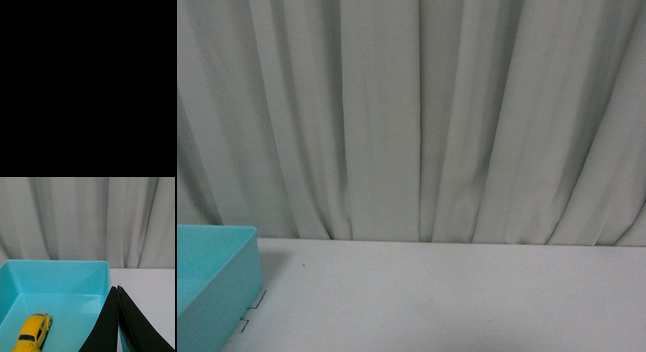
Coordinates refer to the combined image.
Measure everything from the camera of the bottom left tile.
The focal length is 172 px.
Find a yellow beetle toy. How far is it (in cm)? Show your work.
Pixel: (33, 331)
Endpoints: (20, 329), (44, 339)
Span in pixels = √((44 - 20)² + (339 - 329)²) = 26 px
True span ≈ 4.9 cm
Distance = focal length · true span / span in pixels = 172 · 4.9 / 26 = 32.4 cm
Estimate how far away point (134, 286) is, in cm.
47.1
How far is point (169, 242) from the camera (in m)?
0.480
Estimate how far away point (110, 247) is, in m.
0.488
